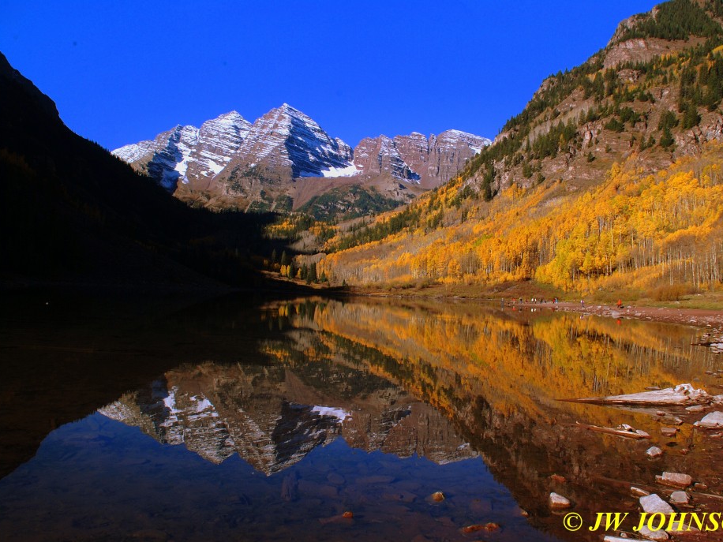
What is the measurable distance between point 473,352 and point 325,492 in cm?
1885

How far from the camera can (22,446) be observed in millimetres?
8884

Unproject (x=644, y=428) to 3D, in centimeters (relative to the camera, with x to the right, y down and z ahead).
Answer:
(688, 385, 1086)

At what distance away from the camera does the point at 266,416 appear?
12.3m

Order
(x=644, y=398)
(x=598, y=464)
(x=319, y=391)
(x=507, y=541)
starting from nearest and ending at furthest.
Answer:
(x=507, y=541)
(x=598, y=464)
(x=644, y=398)
(x=319, y=391)

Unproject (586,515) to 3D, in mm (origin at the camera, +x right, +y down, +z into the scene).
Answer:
(3437, 3751, 6845)

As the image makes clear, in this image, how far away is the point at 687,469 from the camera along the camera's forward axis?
26.8ft

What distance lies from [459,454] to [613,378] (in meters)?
11.0

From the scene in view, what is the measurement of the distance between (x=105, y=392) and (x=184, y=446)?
509cm

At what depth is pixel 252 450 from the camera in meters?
9.79

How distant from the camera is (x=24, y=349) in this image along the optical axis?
1925 cm

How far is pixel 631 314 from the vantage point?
54001mm

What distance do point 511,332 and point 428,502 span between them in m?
30.8

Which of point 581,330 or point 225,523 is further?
point 581,330

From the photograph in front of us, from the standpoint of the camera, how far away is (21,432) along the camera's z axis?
953 centimetres

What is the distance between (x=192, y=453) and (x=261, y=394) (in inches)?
198

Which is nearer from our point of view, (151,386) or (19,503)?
(19,503)

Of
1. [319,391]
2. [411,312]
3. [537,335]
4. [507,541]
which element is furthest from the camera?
[411,312]

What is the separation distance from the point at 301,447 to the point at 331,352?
1507 centimetres

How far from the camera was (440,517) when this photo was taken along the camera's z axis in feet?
22.5

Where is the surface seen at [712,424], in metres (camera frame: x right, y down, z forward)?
(8.36, 3.66, 10.62)

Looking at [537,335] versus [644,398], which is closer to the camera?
[644,398]

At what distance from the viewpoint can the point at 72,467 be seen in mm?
8282
